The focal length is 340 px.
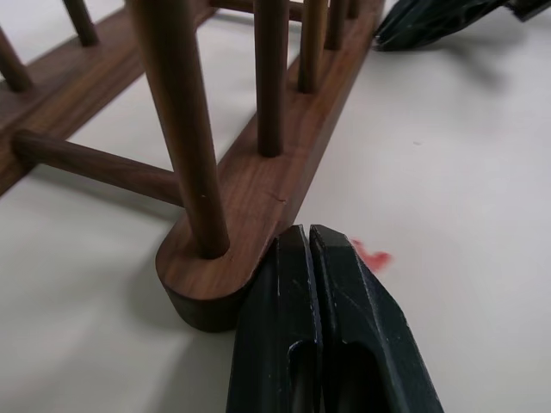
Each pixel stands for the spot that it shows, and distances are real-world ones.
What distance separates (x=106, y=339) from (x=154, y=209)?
41 mm

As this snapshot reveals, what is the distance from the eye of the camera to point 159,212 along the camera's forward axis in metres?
0.110

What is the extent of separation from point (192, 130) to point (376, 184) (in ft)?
0.267

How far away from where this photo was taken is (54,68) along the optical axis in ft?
0.500

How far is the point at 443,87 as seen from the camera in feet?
0.567

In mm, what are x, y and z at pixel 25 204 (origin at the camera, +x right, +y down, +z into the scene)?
(-86, -1, 115)

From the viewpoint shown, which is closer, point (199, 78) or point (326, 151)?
point (199, 78)

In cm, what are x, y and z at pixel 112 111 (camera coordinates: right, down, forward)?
(-7.4, -4.4, 15.1)

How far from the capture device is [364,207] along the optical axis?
118mm

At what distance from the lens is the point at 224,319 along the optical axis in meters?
0.084

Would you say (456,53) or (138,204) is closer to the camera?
(138,204)

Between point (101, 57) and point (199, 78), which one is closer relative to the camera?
point (199, 78)

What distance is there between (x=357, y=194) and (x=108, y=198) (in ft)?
0.284

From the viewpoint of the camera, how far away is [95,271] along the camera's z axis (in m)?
0.099

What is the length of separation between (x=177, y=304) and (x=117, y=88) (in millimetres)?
126

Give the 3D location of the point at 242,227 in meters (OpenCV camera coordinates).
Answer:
(-0.009, 0.005, 0.090)

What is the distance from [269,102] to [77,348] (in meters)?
0.084

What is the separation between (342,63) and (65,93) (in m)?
0.121

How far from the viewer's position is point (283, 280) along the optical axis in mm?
71

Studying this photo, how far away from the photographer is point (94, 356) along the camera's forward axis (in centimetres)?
8.5

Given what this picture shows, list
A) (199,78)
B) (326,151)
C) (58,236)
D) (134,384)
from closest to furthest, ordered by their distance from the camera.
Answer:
1. (199,78)
2. (134,384)
3. (58,236)
4. (326,151)

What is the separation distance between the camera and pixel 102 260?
0.102 m

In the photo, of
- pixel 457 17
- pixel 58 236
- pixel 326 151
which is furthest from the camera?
pixel 457 17
